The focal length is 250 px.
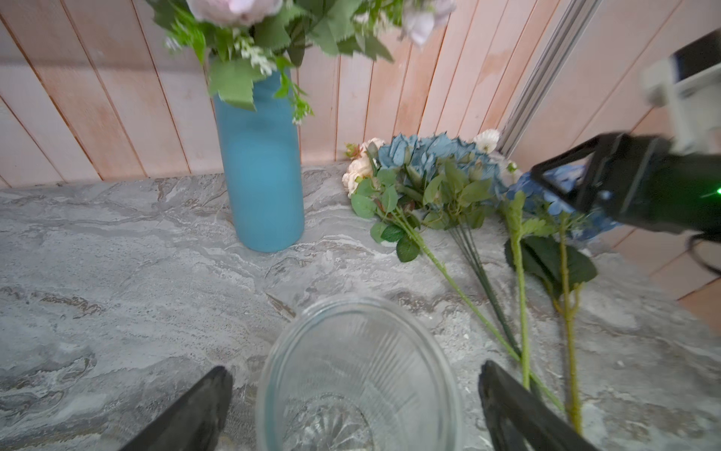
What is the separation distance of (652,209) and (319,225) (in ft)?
1.20

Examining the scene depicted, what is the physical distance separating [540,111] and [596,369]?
0.56m

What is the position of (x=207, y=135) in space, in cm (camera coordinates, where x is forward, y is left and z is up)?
(45.5, 26.3, 16.4)

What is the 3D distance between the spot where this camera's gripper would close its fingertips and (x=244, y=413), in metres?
0.20

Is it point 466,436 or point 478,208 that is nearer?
point 466,436

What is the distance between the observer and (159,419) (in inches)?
2.67

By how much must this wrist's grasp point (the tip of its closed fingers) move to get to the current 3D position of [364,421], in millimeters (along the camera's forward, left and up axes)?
(144, -11, -115)

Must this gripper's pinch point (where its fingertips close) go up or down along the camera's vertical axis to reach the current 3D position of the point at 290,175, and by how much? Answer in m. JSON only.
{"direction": "up", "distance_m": 0.113}

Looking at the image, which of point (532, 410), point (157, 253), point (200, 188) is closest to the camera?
point (532, 410)

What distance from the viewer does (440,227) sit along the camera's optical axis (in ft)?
1.42

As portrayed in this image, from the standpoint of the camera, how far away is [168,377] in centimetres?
24.8

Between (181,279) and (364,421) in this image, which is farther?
(181,279)

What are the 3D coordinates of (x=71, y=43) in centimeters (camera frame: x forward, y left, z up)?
(33.1, 36.9, 23.4)

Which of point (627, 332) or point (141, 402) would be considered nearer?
point (141, 402)

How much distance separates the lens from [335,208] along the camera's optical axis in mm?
440

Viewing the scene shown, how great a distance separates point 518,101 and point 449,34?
0.28 m

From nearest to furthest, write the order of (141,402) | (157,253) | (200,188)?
(141,402), (157,253), (200,188)

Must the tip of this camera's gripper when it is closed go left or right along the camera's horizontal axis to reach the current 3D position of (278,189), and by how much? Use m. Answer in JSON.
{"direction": "left", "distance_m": 0.088}

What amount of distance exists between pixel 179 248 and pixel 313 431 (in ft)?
0.91

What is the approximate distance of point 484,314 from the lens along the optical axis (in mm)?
338

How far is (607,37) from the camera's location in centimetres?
48.9

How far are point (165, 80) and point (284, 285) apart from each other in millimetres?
350

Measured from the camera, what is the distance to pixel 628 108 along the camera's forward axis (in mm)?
479

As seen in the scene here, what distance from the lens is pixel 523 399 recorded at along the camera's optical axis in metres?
0.07

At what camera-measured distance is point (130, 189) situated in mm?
408

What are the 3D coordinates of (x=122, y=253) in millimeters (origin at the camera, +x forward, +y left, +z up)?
(332, 303, -25)

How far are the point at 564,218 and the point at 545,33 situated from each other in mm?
398
